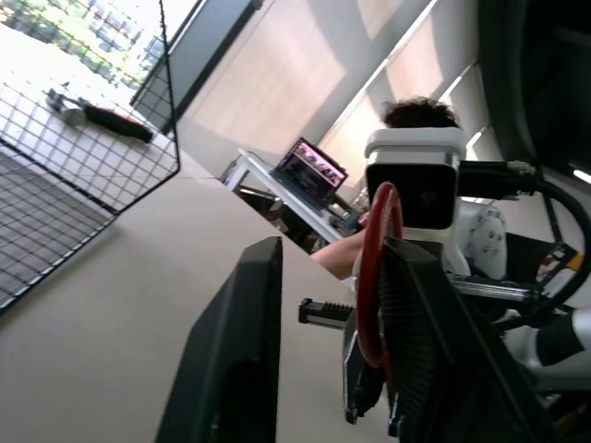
<question>How far into the scene is the surface at x=484, y=245, counting from the camera? Reply in plain English.</question>
<answer>Somewhere near 26.2cm.</answer>
<question>Let me know the depth of the surface at x=276, y=255. Reply in plain English.</question>
<answer>The depth is 8.2cm.</answer>
<question>Nearer to camera: the surface at x=133, y=226, or the surface at x=387, y=240? Reply in plain English.</question>
<answer>The surface at x=387, y=240 is the nearer one.</answer>
